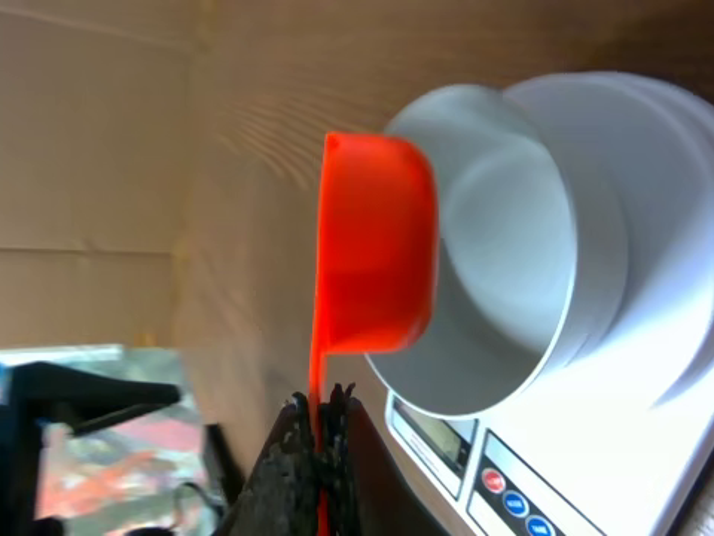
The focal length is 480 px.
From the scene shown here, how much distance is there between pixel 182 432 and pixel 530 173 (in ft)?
3.61

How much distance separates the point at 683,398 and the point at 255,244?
477 millimetres

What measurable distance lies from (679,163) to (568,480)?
12.8 centimetres

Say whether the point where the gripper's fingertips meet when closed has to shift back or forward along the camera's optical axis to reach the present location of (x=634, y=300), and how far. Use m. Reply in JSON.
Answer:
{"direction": "forward", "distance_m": 0.072}

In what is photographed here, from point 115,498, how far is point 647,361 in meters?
1.22

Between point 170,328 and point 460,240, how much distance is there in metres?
0.89

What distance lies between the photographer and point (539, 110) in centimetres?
19.4

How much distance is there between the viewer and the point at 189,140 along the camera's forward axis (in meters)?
0.87

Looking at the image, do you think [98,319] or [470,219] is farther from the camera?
[98,319]

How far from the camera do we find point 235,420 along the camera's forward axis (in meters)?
0.63

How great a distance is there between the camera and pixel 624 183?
168 mm

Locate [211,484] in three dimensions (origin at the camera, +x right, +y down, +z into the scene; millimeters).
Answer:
(-193, 288, 624)

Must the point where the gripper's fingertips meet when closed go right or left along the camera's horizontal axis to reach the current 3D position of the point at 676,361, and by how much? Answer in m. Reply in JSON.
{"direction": "right", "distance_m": 0.109}

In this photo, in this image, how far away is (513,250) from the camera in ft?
0.68

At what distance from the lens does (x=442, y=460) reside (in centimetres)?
27.3

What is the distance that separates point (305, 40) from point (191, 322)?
560 mm

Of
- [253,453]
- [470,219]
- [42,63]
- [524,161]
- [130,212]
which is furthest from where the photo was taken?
[130,212]

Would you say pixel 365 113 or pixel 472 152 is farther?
pixel 365 113

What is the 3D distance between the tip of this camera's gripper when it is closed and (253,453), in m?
0.52

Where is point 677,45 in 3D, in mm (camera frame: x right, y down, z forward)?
(121, -85, 195)

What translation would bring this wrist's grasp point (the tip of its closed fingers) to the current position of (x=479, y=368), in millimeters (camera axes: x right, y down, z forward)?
(60, 7, 109)

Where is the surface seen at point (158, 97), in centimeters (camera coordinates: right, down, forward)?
(-35.1, -30.1, 81.7)

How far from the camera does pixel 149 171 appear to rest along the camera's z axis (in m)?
0.85

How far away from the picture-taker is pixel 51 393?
237 mm

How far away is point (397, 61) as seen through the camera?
344mm

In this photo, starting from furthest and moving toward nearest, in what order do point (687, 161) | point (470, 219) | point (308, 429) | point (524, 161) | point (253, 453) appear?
point (253, 453), point (470, 219), point (524, 161), point (687, 161), point (308, 429)
